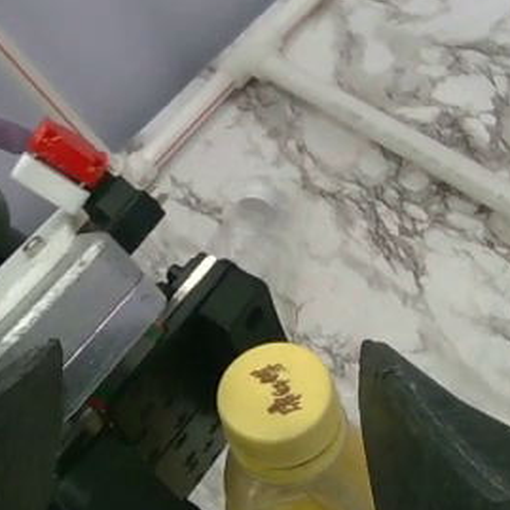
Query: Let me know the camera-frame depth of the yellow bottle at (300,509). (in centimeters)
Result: 19.9 cm
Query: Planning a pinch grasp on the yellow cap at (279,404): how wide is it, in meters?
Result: 0.028 m
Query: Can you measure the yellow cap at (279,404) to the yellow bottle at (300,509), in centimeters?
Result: 3.8 cm
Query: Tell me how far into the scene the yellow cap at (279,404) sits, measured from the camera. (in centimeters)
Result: 17.8 cm
